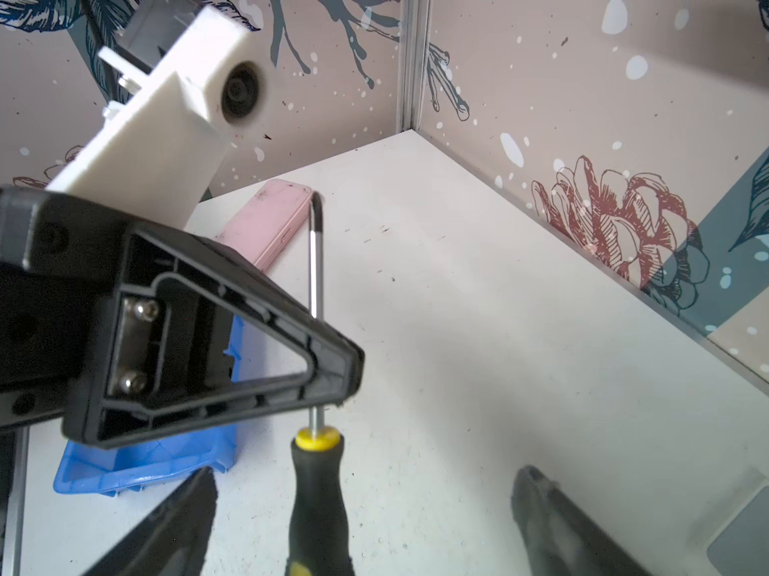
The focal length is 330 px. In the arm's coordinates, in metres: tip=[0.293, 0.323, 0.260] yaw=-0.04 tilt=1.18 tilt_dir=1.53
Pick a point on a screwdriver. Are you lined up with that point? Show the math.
Screwdriver: at (320, 570)
Where the gripper would land if lowered vertically: (364, 563)
Offset right in the image ~ -0.014 m
Offset up in the image ~ -0.017 m
Image right, in the arm's axes = (cos(yaw), sin(yaw)) = (cos(-0.04), sin(-0.04)) = (0.999, -0.040)
Image up, in the arm's axes = (-sin(yaw), cos(yaw)) = (0.040, 0.999)
Move = offset right * image right + offset up * image up = -0.014 * (0.999, -0.040) + (-0.017) * (0.040, 0.999) = (-0.015, -0.016) m
Goal = tip + move = (0.293, 0.323) + (-0.015, -0.016) = (0.278, 0.307) m
Length of the move = sqrt((-0.015)**2 + (-0.016)**2) = 0.022 m
Lined up (within 0.02 m)? 0.022 >= 0.02, so no
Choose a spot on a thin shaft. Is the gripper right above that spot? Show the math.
Thin shaft: at (317, 413)
Where the gripper would land if lowered vertically: (364, 563)
Offset right in the image ~ -0.017 m
Offset up in the image ~ 0.019 m
Image right, in the arm's axes = (cos(yaw), sin(yaw)) = (cos(-0.04), sin(-0.04)) = (0.999, -0.040)
Image up, in the arm's axes = (-sin(yaw), cos(yaw)) = (0.040, 0.999)
Move = offset right * image right + offset up * image up = -0.017 * (0.999, -0.040) + 0.019 * (0.040, 0.999) = (-0.016, 0.020) m
Goal = tip + move = (0.293, 0.323) + (-0.016, 0.020) = (0.277, 0.343) m
Length of the move = sqrt((-0.016)**2 + 0.020**2) = 0.026 m
Lined up (within 0.02 m)? 0.026 >= 0.02, so no
